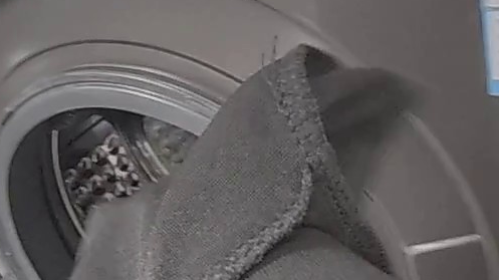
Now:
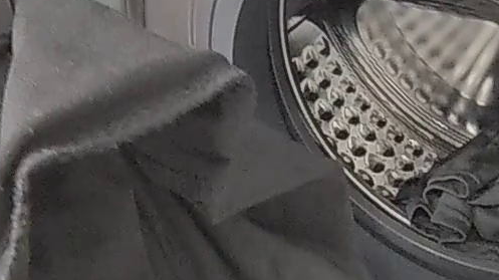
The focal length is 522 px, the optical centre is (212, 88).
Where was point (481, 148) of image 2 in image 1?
hidden
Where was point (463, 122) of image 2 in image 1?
hidden
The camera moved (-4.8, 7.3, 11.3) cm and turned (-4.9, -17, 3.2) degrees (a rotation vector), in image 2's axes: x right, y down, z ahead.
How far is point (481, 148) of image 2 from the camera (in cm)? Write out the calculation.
Same point in image 1: hidden, so can't triangulate
Estimated depth ≈ 42.3 cm
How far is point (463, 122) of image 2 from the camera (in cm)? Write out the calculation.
Same point in image 1: hidden, so can't triangulate
Estimated depth ≈ 58.6 cm
